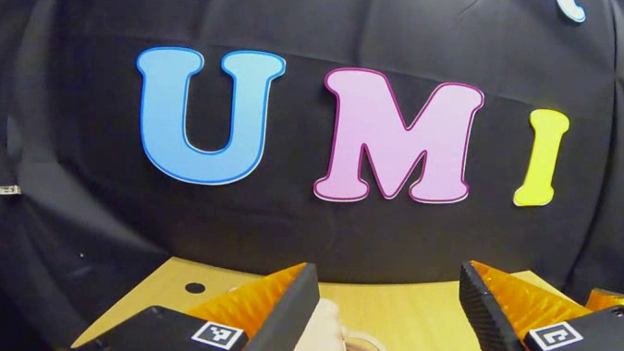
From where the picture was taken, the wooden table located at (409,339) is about 55.7 cm away.
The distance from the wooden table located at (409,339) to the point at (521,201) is 50.5 cm.
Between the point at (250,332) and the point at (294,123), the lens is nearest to the point at (250,332).
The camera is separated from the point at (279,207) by 65.7 cm.
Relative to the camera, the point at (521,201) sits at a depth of 65.1 cm.
